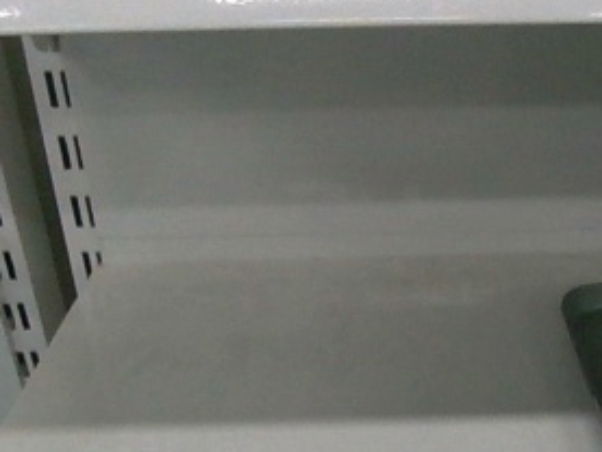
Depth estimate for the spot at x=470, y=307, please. ~596 millimeters
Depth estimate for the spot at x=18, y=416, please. ~530 millimeters
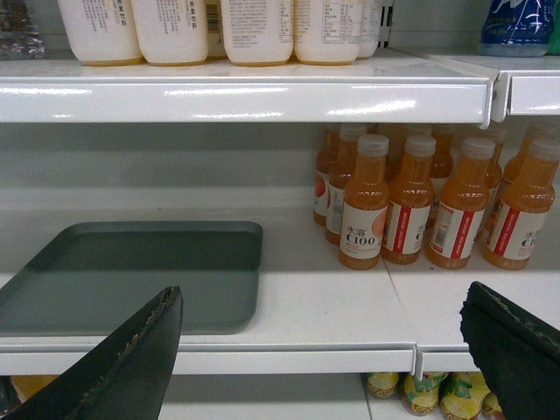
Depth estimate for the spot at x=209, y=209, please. ~669 millimeters
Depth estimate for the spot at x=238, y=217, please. ~646 millimeters
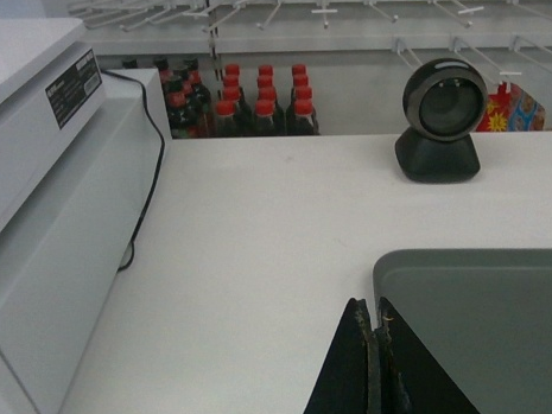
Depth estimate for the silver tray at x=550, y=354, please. ~332 millimeters
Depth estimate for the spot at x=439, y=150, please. ~526 millimeters
